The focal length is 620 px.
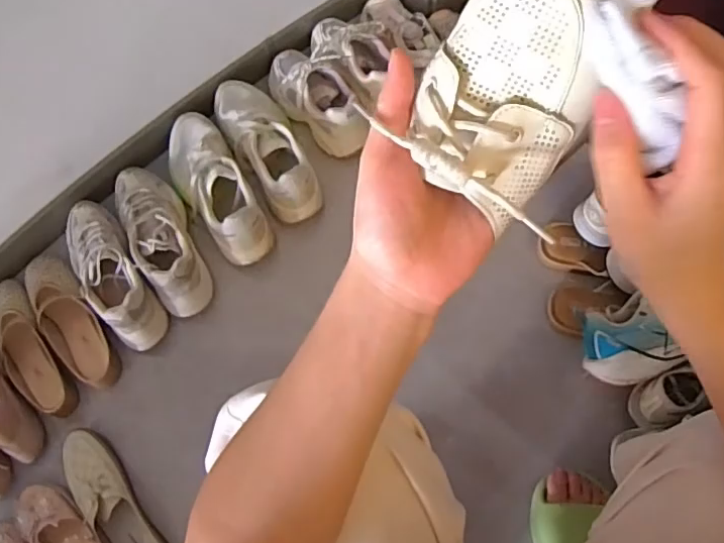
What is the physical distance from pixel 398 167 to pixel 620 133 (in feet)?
0.36

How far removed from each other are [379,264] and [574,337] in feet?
1.98

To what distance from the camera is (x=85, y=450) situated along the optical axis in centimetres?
80.6

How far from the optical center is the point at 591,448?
76.6 cm

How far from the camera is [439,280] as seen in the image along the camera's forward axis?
320 mm

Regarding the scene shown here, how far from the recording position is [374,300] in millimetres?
324

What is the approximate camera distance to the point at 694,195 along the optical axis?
0.24 metres

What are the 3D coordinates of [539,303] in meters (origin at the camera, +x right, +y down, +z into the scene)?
(0.250, 0.049, 0.863)

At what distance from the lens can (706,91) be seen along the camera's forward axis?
0.741 ft

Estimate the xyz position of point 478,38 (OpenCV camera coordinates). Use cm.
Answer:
(5.4, -11.1, 27.8)

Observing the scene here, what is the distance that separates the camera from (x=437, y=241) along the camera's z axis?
0.32 m

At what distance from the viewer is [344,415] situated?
0.33 m

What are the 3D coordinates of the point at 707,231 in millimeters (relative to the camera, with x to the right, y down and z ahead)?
(153, -14, 247)

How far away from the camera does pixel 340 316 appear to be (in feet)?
1.09

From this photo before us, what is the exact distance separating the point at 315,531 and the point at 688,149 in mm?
282
